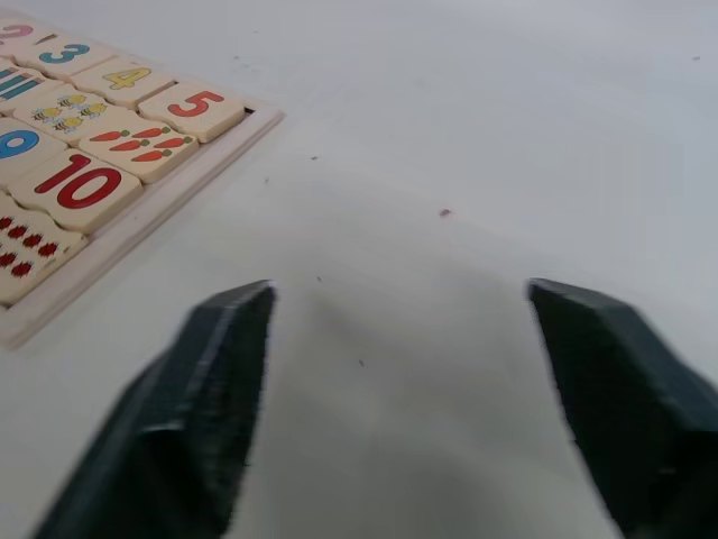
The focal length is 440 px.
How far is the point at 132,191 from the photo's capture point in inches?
5.87

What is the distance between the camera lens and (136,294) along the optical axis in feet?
0.42

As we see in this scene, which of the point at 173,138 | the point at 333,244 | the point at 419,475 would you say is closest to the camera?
the point at 419,475

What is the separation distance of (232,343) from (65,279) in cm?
8.7

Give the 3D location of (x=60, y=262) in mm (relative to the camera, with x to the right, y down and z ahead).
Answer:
(-89, 0, 130)

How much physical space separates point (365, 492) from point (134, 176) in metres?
0.13

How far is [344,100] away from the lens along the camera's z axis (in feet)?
0.65

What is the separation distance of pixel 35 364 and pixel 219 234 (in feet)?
0.20

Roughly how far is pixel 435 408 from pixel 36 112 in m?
0.19

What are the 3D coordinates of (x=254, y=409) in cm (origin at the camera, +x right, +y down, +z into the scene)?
(-1.9, 2.8, 8.4)

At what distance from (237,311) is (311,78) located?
0.544 feet

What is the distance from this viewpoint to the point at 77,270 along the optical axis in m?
0.13

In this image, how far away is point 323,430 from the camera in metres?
0.10

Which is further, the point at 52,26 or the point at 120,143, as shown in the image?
the point at 52,26

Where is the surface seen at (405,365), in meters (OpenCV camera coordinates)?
(0.014, 0.028, 0.118)

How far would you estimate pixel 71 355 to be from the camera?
115 mm

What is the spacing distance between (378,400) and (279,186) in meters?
0.09

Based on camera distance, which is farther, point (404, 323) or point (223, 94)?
point (223, 94)

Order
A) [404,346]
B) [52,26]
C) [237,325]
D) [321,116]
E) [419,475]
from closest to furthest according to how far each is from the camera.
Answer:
[237,325], [419,475], [404,346], [321,116], [52,26]

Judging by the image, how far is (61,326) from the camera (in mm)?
120

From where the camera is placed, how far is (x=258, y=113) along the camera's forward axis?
7.40 inches

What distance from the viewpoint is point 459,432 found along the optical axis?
10.5cm
